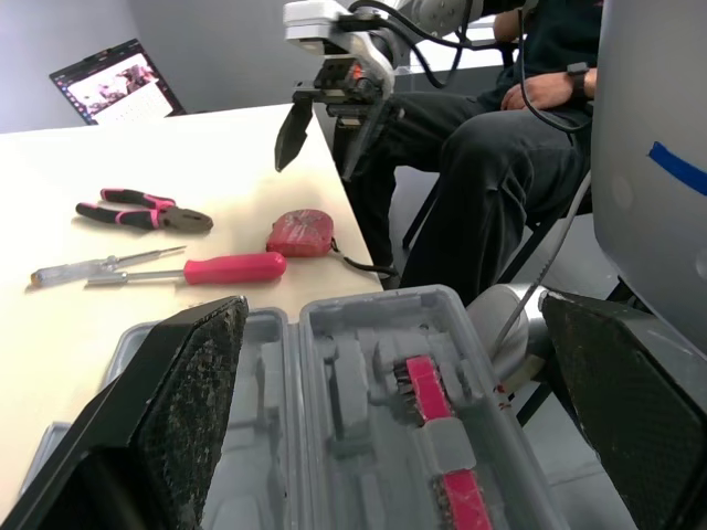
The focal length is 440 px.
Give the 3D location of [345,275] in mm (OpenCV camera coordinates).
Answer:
(-9, 8, 368)

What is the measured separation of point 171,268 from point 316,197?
0.533 feet

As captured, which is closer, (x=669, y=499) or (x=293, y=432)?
(x=669, y=499)

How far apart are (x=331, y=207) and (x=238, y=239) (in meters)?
0.099

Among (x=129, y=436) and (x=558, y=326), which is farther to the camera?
(x=558, y=326)

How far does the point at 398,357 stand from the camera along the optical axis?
11.24 inches

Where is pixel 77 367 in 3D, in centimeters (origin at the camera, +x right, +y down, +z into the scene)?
(-19.1, 6.9, 29.6)

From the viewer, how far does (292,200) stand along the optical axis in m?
0.457

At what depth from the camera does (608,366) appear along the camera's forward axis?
77 mm

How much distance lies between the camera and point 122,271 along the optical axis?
0.378 metres

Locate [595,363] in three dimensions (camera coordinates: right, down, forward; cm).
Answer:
(4.5, 1.8, 8.2)

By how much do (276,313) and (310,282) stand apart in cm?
6.0

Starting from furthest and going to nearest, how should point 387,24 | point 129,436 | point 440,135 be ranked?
point 440,135
point 387,24
point 129,436

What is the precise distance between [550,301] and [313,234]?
30.3cm

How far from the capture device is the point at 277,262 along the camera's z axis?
0.360 m

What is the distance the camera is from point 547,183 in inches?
32.20

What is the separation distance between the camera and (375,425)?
25.5 cm

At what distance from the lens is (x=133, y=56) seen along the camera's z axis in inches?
36.90

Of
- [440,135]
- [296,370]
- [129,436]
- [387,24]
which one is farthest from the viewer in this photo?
[440,135]

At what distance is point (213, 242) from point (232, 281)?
0.066m

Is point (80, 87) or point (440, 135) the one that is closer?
point (80, 87)

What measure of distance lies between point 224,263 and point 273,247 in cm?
4.5

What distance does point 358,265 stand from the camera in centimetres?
37.0
